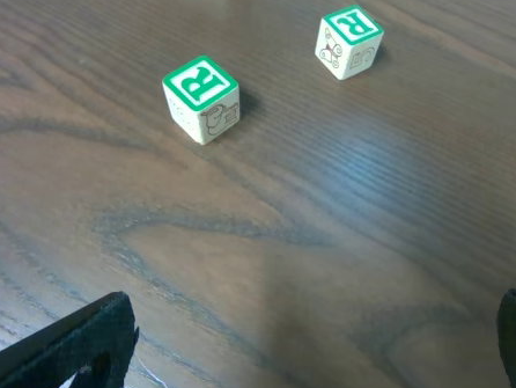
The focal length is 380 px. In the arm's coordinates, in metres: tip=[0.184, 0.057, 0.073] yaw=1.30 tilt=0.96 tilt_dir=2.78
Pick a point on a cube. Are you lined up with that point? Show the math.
Cube: at (201, 90)
Spot straight below the gripper: (284, 355)
Error right in the image ≈ -0.050 m
Error up in the image ≈ 0.120 m
Image right, in the arm's axes = (cos(yaw), sin(yaw)) = (cos(1.30), sin(1.30)) = (0.267, 0.964)
Image up, in the arm's axes = (-sin(yaw), cos(yaw)) = (-0.964, 0.267)
Move = error right · image right + error up · image up = -0.050 · (0.267, 0.964) + 0.120 · (-0.964, 0.267) = (-0.129, -0.016) m
New position = tip + move = (0.184, 0.057) + (-0.129, -0.016) = (0.055, 0.041) m
Distance to move = √((-0.129)² + (-0.016)²) = 0.130 m
Lined up (within 0.02 m)? 0.130 ≥ 0.02, so no
